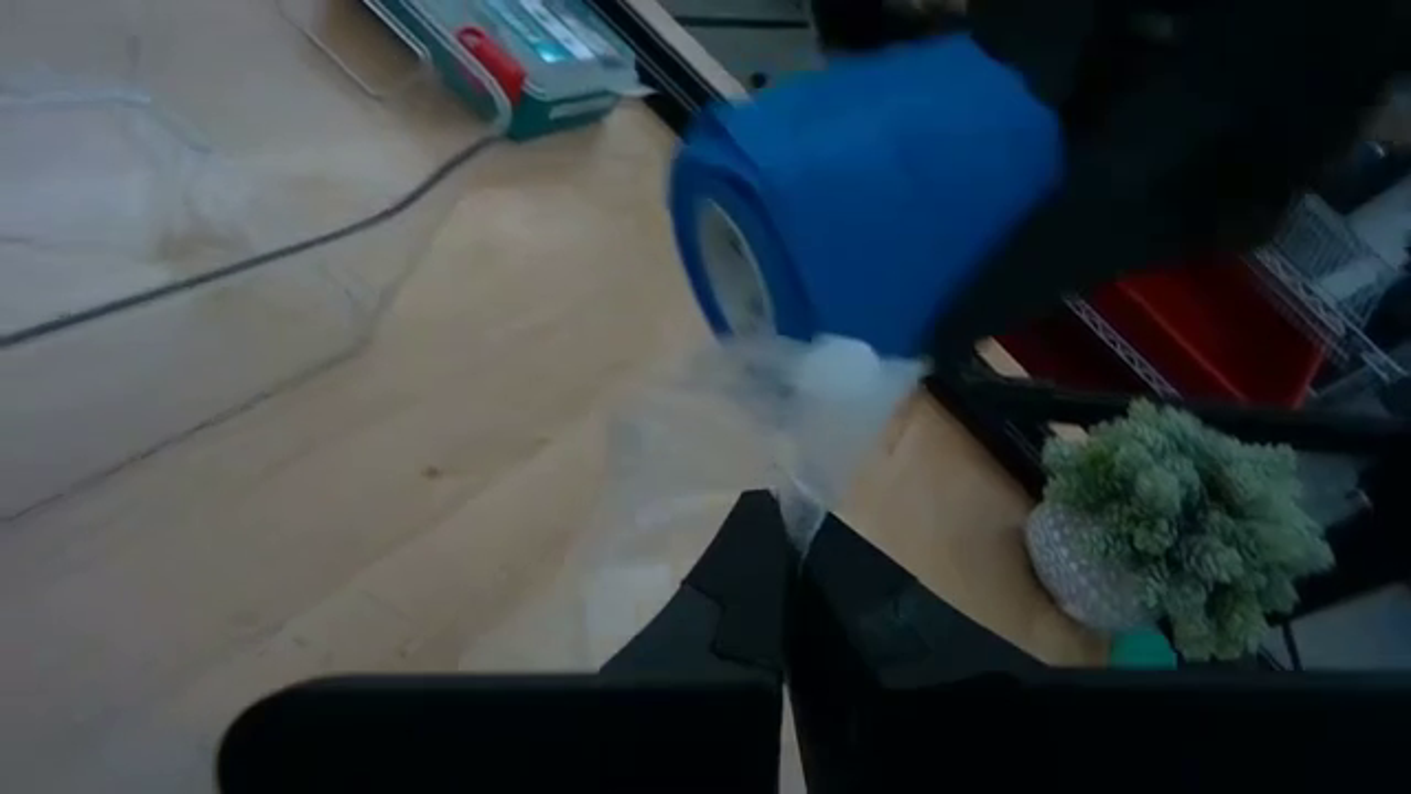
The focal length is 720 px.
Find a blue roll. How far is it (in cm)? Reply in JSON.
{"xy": [860, 179], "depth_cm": 11.1}
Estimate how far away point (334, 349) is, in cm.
26.7
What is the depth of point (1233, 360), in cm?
168.7
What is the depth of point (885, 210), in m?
0.113
